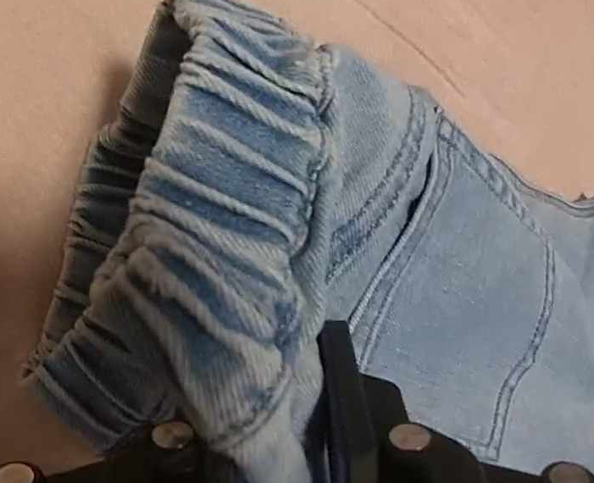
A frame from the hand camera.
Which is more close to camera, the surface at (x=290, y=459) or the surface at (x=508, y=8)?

The surface at (x=290, y=459)

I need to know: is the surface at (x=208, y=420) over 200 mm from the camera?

Nope

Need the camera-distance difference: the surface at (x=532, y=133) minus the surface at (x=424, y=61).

Roughly 39 mm

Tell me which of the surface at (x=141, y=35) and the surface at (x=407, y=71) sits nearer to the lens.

The surface at (x=141, y=35)

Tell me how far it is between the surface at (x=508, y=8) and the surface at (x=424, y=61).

Roughly 130 mm

